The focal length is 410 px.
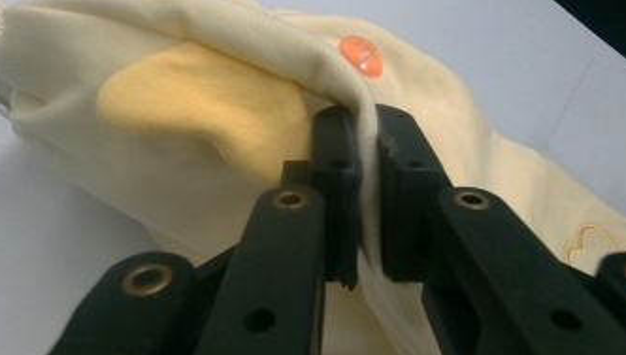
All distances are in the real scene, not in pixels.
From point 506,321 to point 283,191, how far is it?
4.7 centimetres

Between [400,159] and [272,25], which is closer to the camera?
[400,159]

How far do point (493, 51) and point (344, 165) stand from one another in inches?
12.42

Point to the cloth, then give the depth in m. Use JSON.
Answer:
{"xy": [327, 63], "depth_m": 0.112}

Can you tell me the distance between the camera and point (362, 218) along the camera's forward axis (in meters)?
0.10

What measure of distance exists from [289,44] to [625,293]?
0.09 meters

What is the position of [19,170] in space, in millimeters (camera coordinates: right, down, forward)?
(-120, -3, 171)

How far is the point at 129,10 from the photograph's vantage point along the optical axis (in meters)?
0.12

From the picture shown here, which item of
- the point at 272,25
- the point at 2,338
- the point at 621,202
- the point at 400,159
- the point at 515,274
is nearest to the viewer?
the point at 515,274

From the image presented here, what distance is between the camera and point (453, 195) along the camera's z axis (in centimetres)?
8.1

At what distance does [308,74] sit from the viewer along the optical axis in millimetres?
116

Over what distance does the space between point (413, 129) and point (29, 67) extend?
0.382ft

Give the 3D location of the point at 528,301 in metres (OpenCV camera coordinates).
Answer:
(0.030, 0.017, 0.055)

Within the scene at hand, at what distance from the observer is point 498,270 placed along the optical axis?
0.06 m

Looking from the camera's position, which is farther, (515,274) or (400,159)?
(400,159)

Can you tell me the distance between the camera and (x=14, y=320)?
14.5cm

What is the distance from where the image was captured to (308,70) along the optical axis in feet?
0.38

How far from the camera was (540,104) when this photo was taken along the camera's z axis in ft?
1.09
